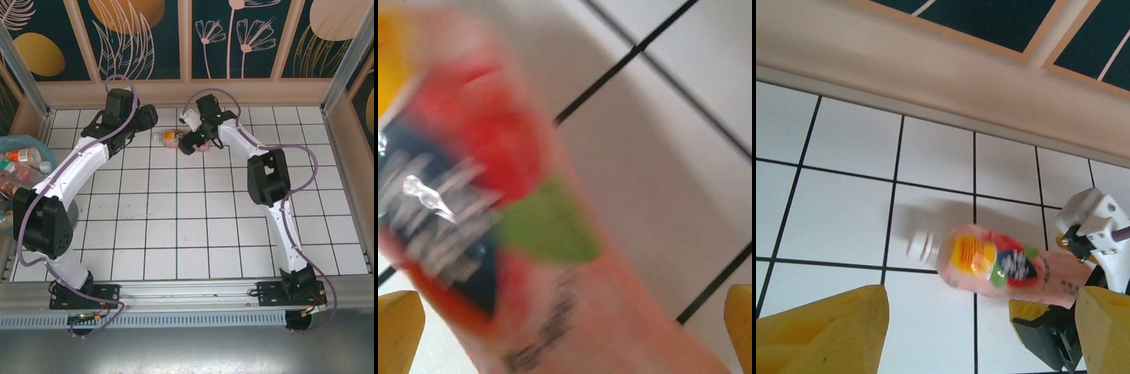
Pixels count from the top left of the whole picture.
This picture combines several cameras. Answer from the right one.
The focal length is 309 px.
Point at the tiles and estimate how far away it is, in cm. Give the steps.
Position in the image: (838, 226)
Edge pixels: (830, 261), (841, 175)
Size in the image = √((841 − 830)² + (261 − 175)²) = 87 px
Physical size ≈ 9.3 cm
Distance from the camera = focal length × physical size / size in the image = 309 × 9.3 / 87 = 33.0 cm
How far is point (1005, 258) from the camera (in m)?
0.296
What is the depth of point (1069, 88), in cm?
41.9
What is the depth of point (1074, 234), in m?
0.231
